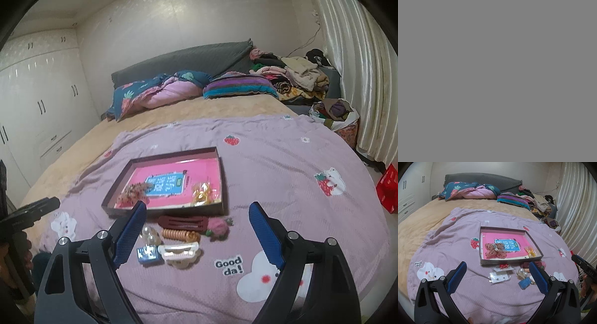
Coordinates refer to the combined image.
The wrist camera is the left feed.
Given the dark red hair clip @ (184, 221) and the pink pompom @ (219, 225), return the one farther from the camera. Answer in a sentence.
The dark red hair clip is more distant.
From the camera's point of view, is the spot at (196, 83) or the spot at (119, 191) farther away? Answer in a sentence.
The spot at (196, 83) is the more distant one.
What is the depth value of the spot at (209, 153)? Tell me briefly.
Estimated at 48.0 centimeters.
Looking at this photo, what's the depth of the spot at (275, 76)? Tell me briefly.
Maybe 127.6 centimeters.
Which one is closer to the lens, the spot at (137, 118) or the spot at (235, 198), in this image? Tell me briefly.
the spot at (235, 198)
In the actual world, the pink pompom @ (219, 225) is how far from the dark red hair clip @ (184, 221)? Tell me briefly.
Estimated: 7.7 centimeters.
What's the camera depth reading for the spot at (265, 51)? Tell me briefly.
Around 155.5 centimeters.
